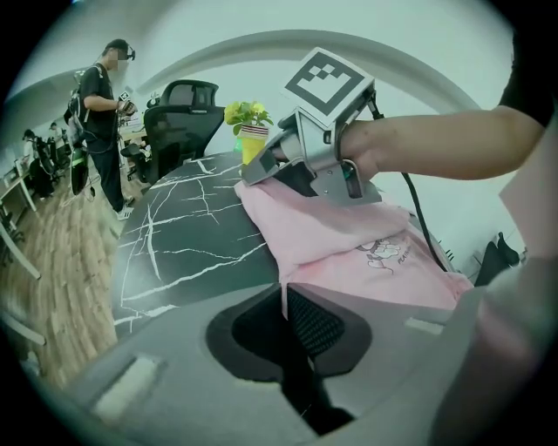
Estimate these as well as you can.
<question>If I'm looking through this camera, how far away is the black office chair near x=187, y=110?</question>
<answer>approximately 0.459 m</answer>
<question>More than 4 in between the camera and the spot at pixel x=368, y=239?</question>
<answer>yep</answer>
